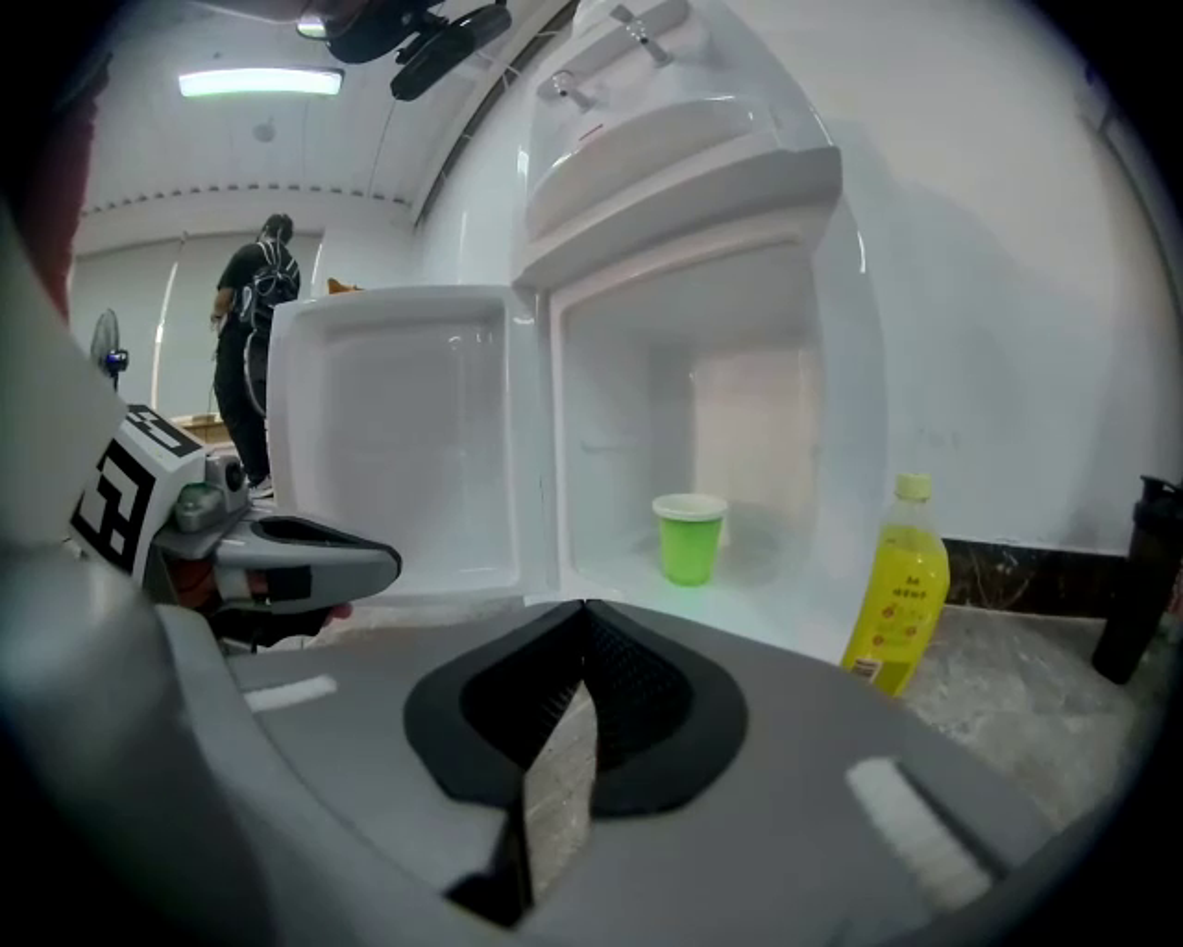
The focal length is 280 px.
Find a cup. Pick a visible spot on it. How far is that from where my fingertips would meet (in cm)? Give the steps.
Where the fingertips would meet: pixel (565, 594), depth ≈ 10.7 cm
Cup: pixel (690, 537), depth ≈ 24.0 cm
Ahead = object depth - fingertip depth = 24.0 - 10.7 = 13.3 cm
Right of the fingertips ≈ 10.5 cm
Down from the fingertips ≈ 1.4 cm
Straight-line distance = sqrt(ahead^2 + right^2 + down^2) = sqrt(13.3^2 + 10.5^2 + 1.4^2) = 17.0 cm
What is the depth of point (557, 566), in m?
0.300
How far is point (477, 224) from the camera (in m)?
1.192
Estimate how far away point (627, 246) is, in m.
0.204
